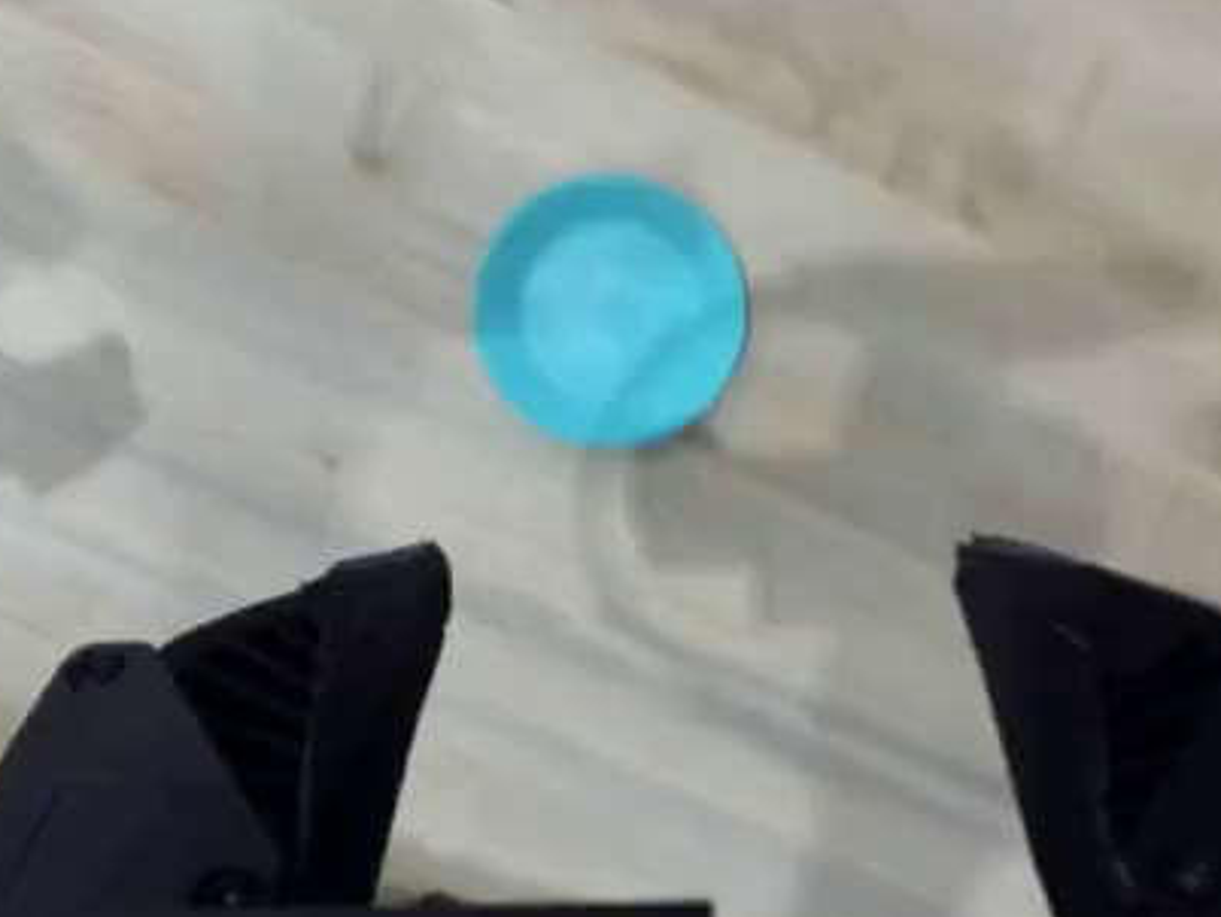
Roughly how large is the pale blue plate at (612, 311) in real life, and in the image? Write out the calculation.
True span ≈ 11.2 cm
Edge pixels: (610, 174), (610, 444)
Span in pixels = 444 − 174 = 270 px
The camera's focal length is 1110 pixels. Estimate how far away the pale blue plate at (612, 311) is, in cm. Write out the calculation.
Distance from the camera = focal length × true span / span in pixels = 1110 × 11.2 / 270 = 46.0 cm
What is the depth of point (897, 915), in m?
0.517
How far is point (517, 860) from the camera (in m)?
0.516
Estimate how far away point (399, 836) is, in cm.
51.5
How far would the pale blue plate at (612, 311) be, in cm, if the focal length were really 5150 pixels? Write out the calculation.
Distance from the camera = focal length × true span / span in pixels = 5150 × 11.2 / 270 = 213.6 cm
